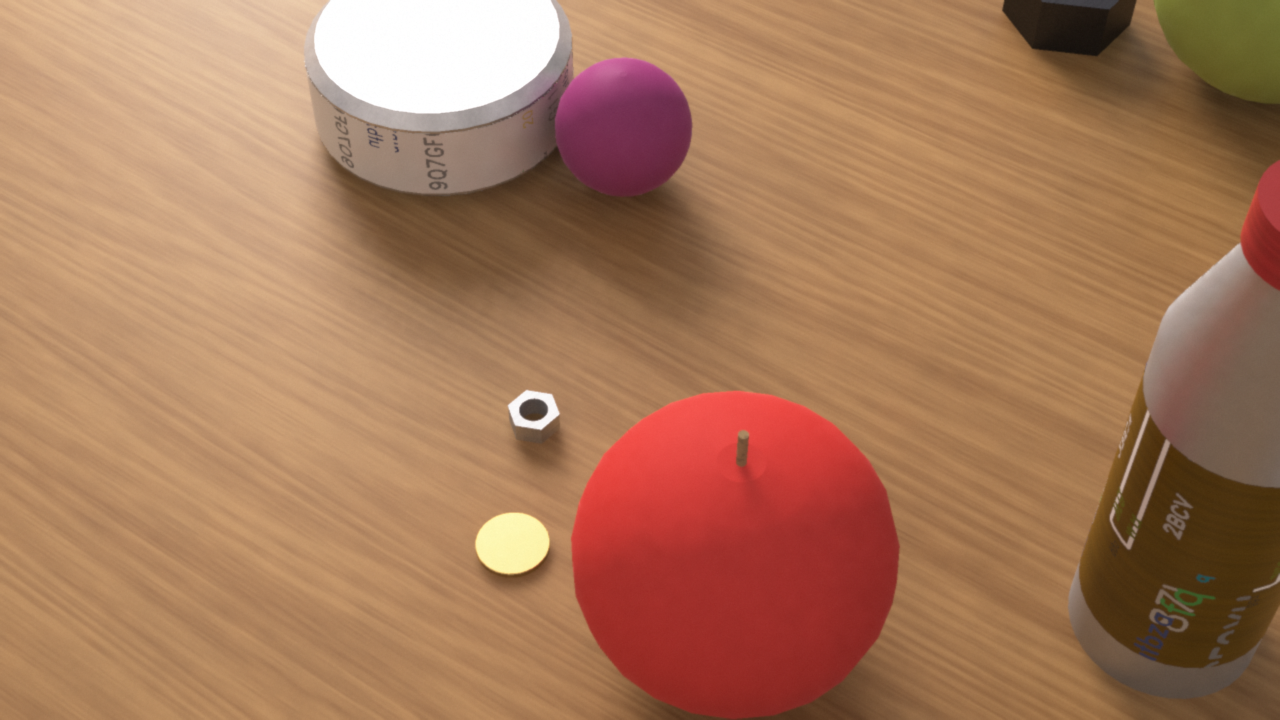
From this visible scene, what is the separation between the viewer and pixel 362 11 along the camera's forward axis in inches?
22.17

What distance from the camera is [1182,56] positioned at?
1.888 ft

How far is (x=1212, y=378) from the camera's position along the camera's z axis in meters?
0.36

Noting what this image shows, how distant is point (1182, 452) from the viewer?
38.0 cm

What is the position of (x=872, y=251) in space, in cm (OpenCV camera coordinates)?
(7.2, -3.3, 54.3)

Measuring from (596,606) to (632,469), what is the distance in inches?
1.30

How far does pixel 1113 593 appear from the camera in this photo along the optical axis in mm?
427

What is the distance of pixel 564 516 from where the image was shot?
478mm

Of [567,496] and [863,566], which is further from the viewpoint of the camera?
[567,496]

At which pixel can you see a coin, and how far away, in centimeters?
(512, 545), 46.9 centimeters

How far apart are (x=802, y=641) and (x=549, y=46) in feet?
0.77

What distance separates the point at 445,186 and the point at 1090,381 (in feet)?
0.67

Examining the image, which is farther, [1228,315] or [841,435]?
[841,435]

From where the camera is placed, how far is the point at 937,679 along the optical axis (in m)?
0.45

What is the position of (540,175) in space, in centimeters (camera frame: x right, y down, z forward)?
(-3.2, -5.9, 56.5)

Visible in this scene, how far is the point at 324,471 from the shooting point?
0.49 meters

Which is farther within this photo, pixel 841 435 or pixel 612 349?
pixel 612 349

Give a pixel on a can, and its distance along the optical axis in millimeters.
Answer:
(438,89), 539 millimeters

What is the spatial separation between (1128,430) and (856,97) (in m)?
0.22
